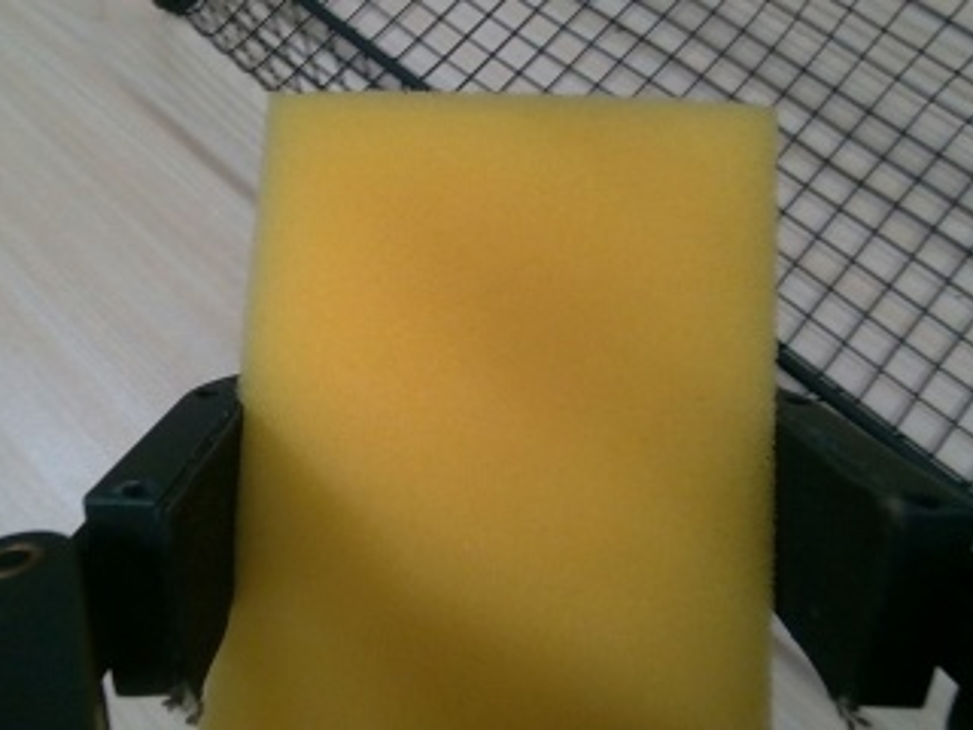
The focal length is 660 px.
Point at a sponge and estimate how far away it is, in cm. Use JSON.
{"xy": [512, 412], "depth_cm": 8.0}
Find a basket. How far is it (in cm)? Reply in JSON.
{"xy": [904, 229], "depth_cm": 21.5}
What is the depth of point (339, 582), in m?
0.08
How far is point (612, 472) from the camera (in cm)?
7.9
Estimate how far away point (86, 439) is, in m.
0.22
